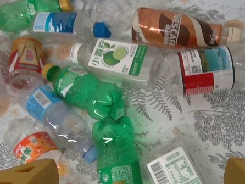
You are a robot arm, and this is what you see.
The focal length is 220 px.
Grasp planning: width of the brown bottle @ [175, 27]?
4.8 centimetres

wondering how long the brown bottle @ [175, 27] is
16.3 centimetres

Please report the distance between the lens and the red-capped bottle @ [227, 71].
27.1 centimetres

